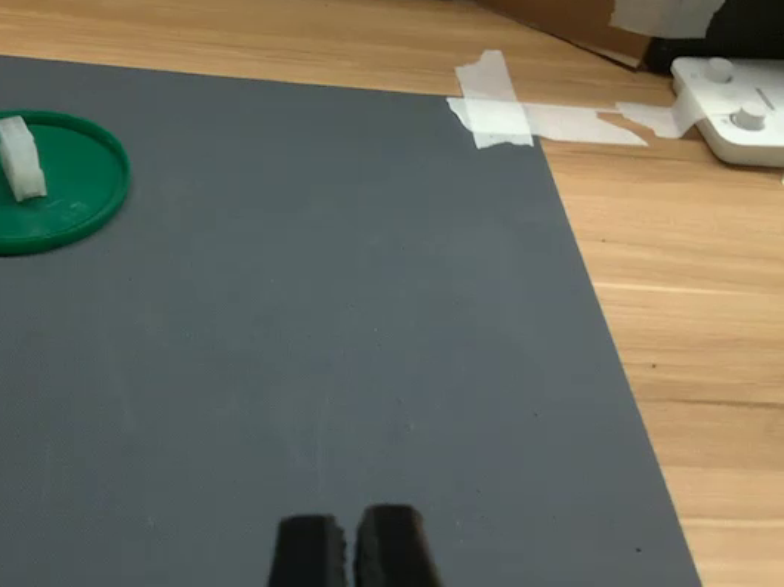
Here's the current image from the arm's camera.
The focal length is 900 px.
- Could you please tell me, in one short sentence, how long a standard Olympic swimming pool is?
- A standard Olympic swimming pool is 50 metres long.
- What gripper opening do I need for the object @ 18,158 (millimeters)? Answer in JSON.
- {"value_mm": 14}
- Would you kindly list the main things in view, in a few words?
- Grey mat, green round dish, whitish block, tape, white device with knobs, gripper tips, wooden surface
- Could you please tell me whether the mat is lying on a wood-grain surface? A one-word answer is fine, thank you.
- Yes
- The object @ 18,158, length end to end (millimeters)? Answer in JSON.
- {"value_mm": 35}
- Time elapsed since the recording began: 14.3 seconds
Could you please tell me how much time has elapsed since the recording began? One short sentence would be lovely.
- 14.3 seconds have elapsed since the recording began.
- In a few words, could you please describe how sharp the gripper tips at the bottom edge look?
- Blurry and out of focus
